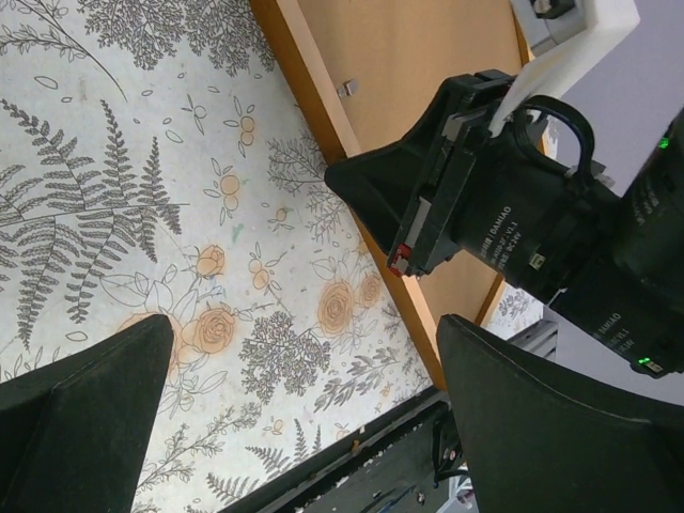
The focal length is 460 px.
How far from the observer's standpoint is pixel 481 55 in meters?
0.45

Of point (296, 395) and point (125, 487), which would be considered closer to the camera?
point (125, 487)

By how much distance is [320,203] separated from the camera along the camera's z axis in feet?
1.03

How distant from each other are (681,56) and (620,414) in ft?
2.51

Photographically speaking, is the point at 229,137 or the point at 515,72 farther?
the point at 515,72

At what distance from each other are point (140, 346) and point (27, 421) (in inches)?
1.86

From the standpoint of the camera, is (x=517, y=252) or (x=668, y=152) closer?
(x=668, y=152)

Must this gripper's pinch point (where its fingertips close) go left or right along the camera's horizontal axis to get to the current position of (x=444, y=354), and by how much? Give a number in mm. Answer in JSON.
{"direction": "right", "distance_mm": 43}

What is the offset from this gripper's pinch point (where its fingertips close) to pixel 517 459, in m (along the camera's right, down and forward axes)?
(0.047, 0.021, -0.054)

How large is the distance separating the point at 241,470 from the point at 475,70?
397 millimetres

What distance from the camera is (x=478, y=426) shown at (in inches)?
4.56

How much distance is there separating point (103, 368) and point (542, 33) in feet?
0.61

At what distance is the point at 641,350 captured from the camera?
0.19 m

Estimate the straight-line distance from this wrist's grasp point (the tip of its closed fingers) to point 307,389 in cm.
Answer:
19.0

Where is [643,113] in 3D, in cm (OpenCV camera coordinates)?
(42.7, -20.3, 67.7)

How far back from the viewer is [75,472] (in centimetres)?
8.4

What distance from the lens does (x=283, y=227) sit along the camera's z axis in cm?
29.0

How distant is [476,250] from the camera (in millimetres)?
226

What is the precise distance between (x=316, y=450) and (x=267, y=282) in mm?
142

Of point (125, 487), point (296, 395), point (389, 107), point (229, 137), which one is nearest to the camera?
point (125, 487)

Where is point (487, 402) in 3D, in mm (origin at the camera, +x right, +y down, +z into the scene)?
(34, 35, 110)

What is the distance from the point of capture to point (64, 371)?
8.9 centimetres

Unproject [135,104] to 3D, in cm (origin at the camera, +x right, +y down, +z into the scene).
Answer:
(-9.7, -7.1, 20.8)

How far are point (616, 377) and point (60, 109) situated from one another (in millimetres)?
830

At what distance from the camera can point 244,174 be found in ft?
0.86

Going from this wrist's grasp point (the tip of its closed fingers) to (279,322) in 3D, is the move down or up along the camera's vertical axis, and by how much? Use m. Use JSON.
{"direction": "down", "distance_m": 0.022}

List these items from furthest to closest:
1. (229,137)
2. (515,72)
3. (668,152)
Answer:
(515,72) → (229,137) → (668,152)
